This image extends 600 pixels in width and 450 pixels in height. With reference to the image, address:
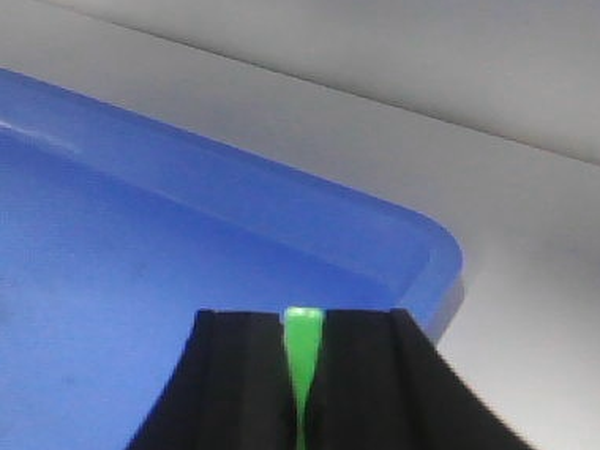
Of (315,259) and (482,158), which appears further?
(482,158)

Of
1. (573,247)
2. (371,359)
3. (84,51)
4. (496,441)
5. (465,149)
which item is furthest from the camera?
(84,51)

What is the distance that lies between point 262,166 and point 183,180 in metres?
0.044

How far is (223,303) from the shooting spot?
33.5 centimetres

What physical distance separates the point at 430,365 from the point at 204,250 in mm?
274

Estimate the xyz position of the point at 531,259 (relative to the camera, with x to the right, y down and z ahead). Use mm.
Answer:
(113, 17, 387)

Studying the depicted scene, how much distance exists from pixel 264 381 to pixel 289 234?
276mm

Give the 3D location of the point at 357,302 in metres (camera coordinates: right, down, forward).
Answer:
(0.025, 0.034, 0.344)

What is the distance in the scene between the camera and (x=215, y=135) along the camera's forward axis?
475 mm

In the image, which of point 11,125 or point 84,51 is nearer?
point 11,125

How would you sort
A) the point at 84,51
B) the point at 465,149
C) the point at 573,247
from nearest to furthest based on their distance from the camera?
the point at 573,247, the point at 465,149, the point at 84,51

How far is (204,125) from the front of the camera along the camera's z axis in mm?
485

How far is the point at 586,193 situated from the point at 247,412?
0.401 m

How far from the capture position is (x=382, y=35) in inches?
20.92

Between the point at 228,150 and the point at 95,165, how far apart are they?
0.258ft

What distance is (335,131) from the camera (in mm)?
495

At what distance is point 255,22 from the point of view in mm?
580

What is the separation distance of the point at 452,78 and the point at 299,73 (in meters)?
0.119

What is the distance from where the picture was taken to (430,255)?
331 millimetres

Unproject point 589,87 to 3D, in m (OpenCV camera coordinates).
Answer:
(0.178, -0.085, 0.477)

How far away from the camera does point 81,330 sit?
31.3 cm

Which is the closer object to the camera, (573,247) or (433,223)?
(433,223)

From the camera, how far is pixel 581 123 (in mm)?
489
